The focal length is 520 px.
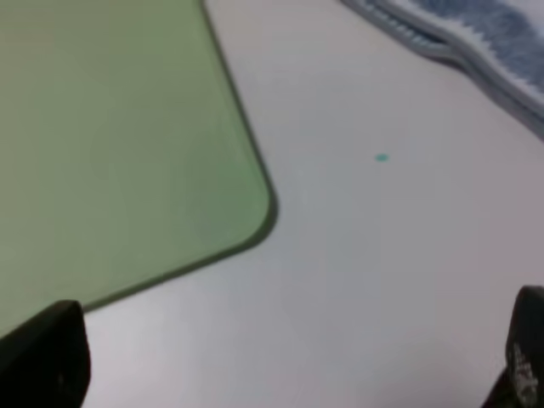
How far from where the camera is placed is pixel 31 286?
0.328 metres

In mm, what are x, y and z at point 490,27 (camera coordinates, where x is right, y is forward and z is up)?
(141, 338, 114)

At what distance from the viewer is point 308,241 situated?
32.5cm

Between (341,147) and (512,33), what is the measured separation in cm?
13.1

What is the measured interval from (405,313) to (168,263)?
149mm

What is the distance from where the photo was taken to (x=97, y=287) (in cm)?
32.7

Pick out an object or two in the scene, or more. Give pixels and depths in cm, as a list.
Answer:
- towel (476,34): 33.5 cm

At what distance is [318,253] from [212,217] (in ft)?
0.240

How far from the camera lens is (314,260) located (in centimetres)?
32.0

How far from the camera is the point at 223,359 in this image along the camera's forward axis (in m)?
0.304

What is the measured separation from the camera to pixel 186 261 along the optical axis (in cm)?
32.9

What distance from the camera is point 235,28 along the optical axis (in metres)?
0.397

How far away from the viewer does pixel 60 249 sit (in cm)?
33.8

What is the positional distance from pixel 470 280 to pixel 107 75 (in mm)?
287

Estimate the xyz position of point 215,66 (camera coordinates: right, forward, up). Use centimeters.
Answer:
(-4.2, 38.3, 10.1)
